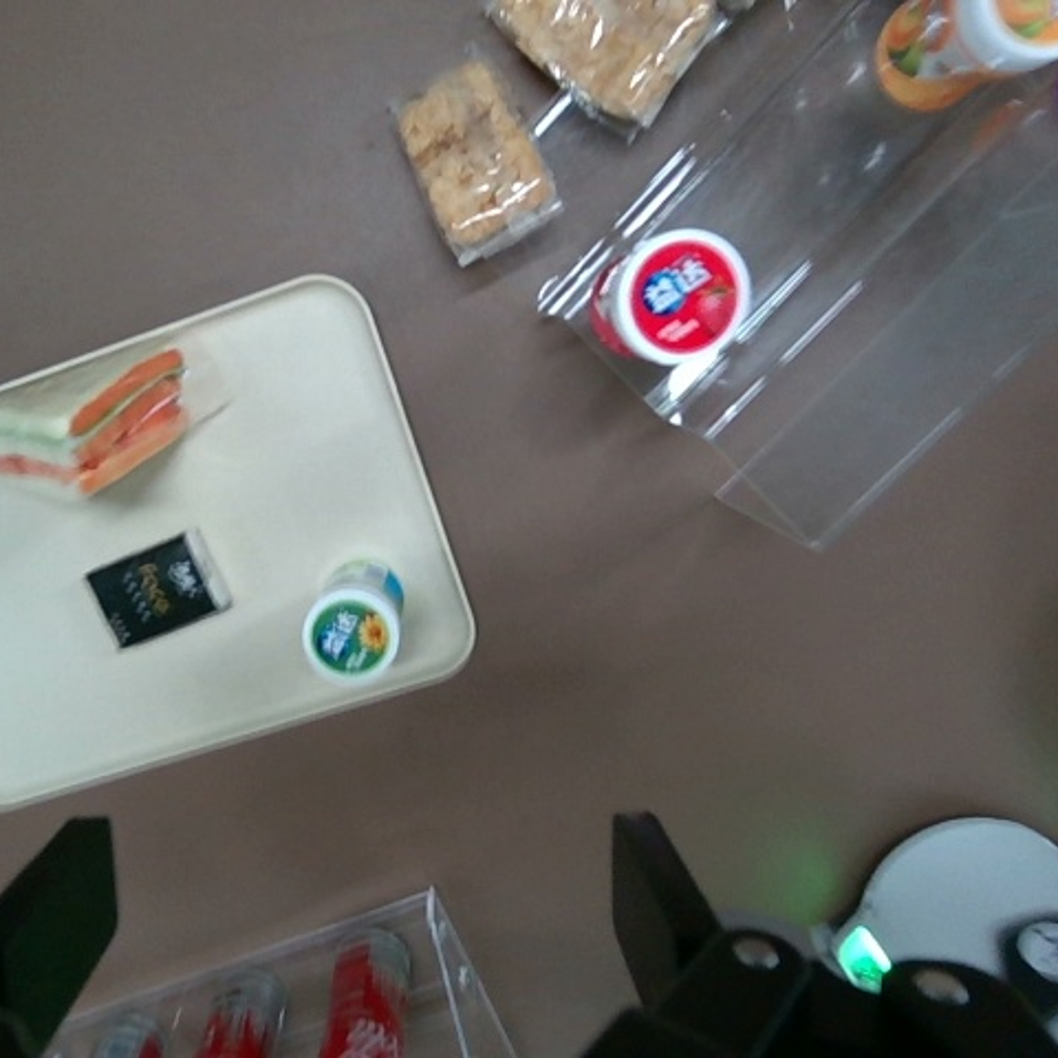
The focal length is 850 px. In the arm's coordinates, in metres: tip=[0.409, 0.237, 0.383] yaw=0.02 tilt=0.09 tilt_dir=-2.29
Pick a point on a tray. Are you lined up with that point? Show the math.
Tray: pixel (298, 483)
Going straight down, the gripper lands at: (448, 494)
Error right in the image ≈ -0.094 m
Error up in the image ≈ 0.009 m
Image right, in the arm's axes = (cos(yaw), sin(yaw)) = (cos(0.02), sin(0.02)) = (1.000, 0.020)
Image up, in the arm's axes = (-sin(yaw), cos(yaw)) = (-0.020, 1.000)
Move = error right · image right + error up · image up = -0.094 · (1.000, 0.020) + 0.009 · (-0.020, 1.000) = (-0.094, 0.007) m
Goal = tip + move = (0.409, 0.237) + (-0.094, 0.007) = (0.315, 0.244) m
Distance to move = √((-0.094)² + 0.007²) = 0.094 m
Lined up (within 0.02 m)? 0.094 ≥ 0.02, so no
